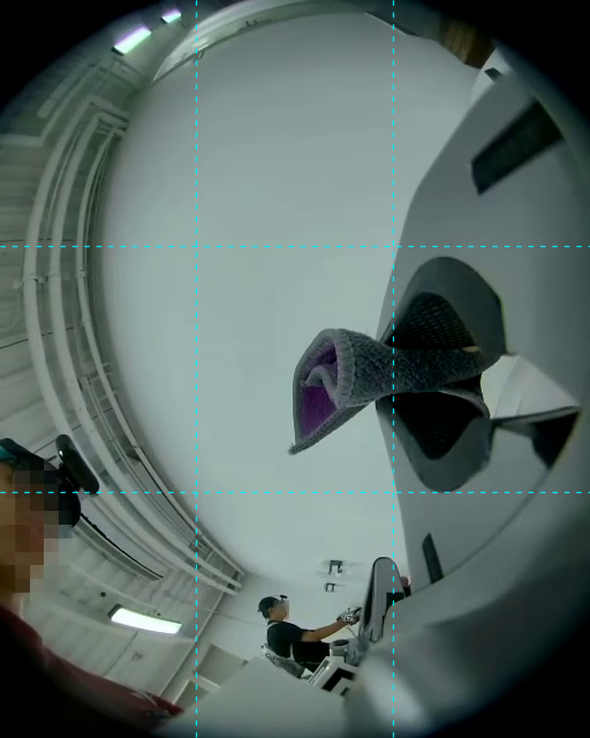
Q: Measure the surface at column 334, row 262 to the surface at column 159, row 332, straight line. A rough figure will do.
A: Approx. 29 in.
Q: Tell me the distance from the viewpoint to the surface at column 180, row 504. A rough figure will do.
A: Approx. 46 in.
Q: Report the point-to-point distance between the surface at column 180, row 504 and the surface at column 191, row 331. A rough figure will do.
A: Approx. 64 in.
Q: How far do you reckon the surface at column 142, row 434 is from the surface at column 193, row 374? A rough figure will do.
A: Approx. 35 in.
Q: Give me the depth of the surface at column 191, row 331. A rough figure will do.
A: Approx. 23 in.
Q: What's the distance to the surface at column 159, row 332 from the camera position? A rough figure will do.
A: Approx. 25 in.
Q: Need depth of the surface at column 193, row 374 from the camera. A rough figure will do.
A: Approx. 26 in.
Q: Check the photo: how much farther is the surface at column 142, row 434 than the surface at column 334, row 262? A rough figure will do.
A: Approx. 23 in.
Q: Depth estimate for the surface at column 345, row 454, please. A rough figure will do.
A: Approx. 23 in.
